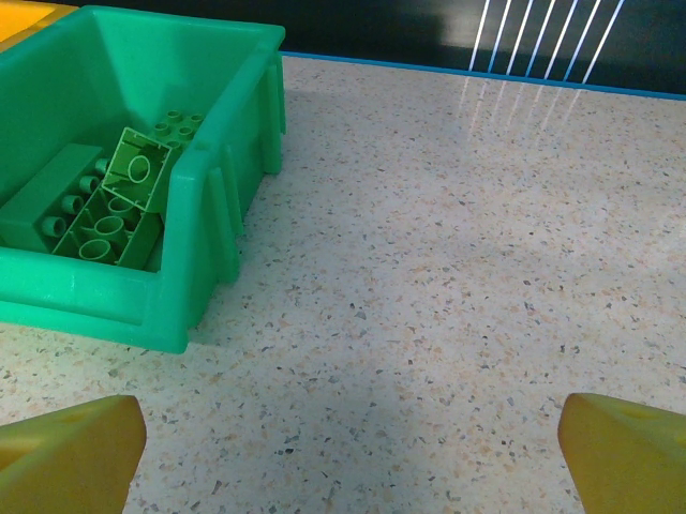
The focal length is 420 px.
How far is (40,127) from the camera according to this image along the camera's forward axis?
209 millimetres

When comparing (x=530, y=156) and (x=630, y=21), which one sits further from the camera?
(x=630, y=21)

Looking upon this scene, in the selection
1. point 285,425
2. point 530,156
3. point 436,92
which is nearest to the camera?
point 285,425

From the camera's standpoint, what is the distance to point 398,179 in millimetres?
274

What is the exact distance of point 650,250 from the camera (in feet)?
0.79

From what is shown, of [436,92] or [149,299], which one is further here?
[436,92]

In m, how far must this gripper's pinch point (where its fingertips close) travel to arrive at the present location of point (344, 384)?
0.09

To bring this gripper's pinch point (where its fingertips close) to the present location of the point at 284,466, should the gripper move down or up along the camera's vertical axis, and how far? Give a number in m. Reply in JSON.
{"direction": "down", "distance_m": 0.042}

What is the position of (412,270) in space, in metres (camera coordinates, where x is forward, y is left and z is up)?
(0.222, -0.036, -0.005)

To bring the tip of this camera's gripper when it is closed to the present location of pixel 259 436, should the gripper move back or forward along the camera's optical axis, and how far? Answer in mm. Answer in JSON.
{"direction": "forward", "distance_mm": 69}

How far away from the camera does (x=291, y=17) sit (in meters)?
0.41

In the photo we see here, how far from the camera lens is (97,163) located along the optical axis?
22.1 centimetres

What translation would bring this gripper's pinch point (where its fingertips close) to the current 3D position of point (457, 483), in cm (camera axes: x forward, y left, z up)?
(6.0, -4.0, -4.7)

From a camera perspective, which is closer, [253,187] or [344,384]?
[344,384]

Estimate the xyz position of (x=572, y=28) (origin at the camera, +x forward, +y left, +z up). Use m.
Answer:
(0.375, -0.206, 0.211)

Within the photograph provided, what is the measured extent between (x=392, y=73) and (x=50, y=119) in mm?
274

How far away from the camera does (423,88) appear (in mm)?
362

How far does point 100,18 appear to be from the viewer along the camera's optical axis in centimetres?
23.7

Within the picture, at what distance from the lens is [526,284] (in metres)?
0.22

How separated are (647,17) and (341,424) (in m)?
0.43

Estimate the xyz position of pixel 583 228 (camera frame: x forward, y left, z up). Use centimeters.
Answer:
(25.0, -14.3, 2.0)

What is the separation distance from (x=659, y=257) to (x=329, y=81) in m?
0.28

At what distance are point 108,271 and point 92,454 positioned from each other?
0.310 feet

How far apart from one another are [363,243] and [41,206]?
0.16 metres

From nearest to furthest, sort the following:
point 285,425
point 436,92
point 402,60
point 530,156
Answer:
point 285,425 < point 530,156 < point 436,92 < point 402,60

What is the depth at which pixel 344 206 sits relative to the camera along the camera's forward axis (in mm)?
254

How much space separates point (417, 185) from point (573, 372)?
5.54 inches
